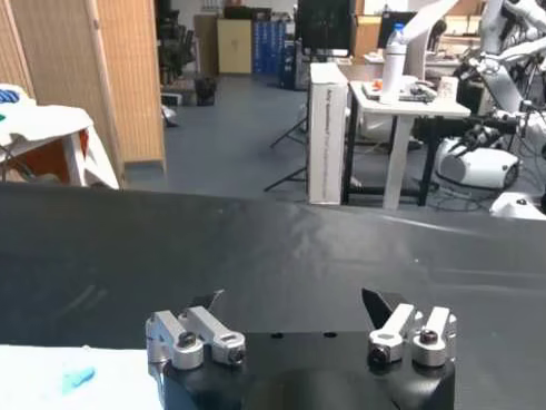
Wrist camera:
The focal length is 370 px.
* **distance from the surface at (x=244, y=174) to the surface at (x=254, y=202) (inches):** 88.3
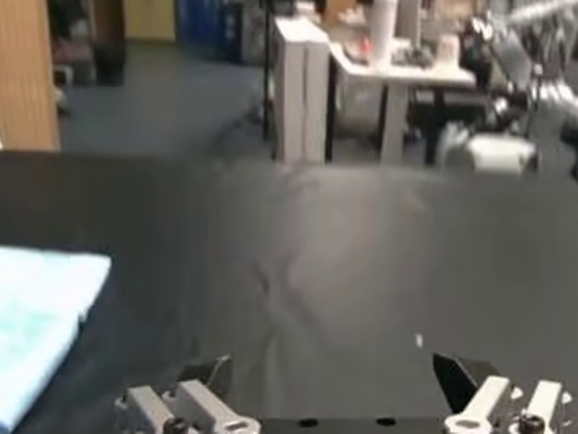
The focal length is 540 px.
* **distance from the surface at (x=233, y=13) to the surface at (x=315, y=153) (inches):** 233.7
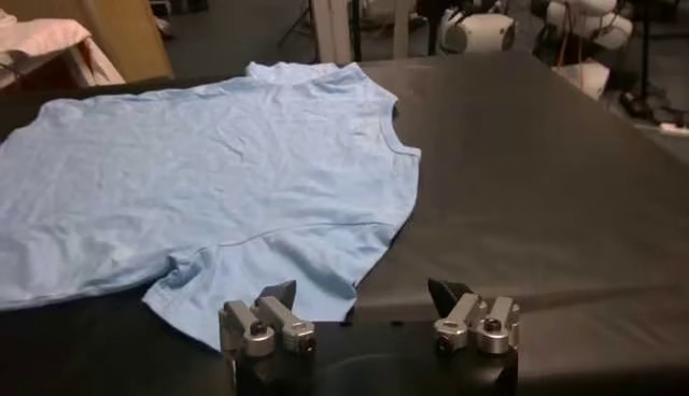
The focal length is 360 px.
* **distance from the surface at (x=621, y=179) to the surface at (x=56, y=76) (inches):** 60.1
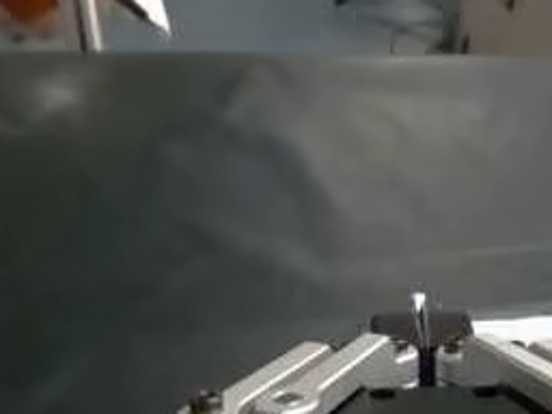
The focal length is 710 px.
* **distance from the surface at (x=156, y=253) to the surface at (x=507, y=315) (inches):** 5.7
